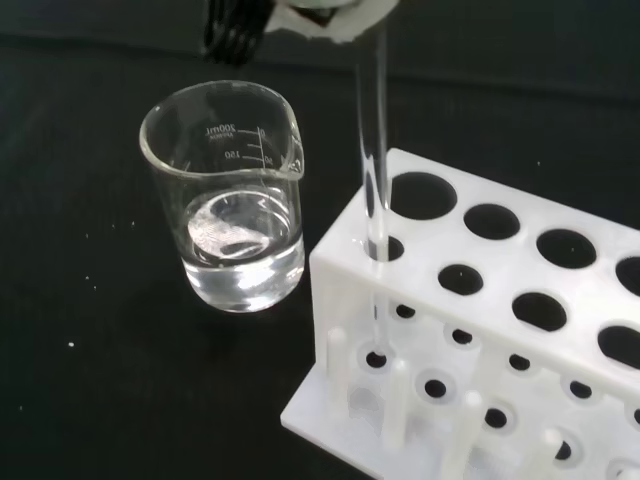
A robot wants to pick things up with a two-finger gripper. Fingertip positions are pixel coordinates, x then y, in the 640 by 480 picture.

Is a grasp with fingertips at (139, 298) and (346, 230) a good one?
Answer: No

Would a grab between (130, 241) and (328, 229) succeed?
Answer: No

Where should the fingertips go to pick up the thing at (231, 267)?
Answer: [[131, 193], [321, 158]]

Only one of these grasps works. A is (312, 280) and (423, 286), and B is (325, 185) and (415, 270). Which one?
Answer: B

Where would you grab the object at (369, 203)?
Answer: [[331, 221], [418, 223]]

